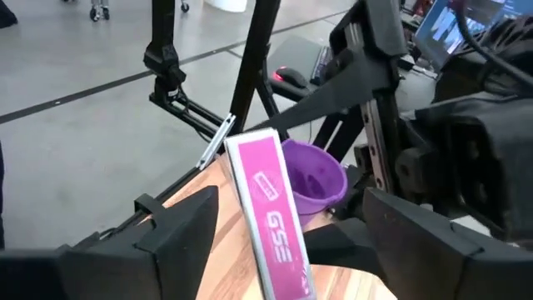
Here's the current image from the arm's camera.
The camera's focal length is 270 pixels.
Operator: Does the pink-white card pack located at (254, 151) appear on the left or right relative to the tool tip?
Robot: left
Operator: Tell me whether the pink-white card pack is above or below the gripper axis in the wrist view, and how far. Measure in metres. Roughly is fine. Use signs: + is down.
Robot: -0.02
